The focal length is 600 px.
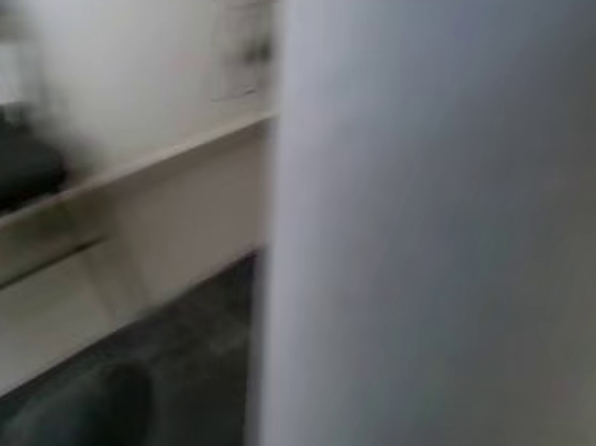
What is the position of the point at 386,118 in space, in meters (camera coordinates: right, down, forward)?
(0.006, -0.007, 0.043)

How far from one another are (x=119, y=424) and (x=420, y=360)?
0.044 metres

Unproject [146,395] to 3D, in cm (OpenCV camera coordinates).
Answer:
(-2.1, 2.4, 8.2)

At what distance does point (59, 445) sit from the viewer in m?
0.067

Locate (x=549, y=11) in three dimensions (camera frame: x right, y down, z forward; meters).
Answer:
(0.017, -0.014, 0.041)

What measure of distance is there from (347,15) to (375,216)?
0.58 inches

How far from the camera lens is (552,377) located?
53mm

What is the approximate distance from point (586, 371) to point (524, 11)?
1.26 inches

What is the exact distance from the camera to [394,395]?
5.3cm

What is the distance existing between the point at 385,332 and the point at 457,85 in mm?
20

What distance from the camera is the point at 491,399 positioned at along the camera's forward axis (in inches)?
2.11

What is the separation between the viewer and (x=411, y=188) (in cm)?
4.5

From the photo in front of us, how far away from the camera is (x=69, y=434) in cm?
6.8

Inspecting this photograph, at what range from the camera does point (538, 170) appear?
0.152 feet

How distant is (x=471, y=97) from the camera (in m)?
0.043

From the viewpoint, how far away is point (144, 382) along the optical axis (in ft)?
0.271

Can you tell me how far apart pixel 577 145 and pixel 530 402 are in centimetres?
2.3
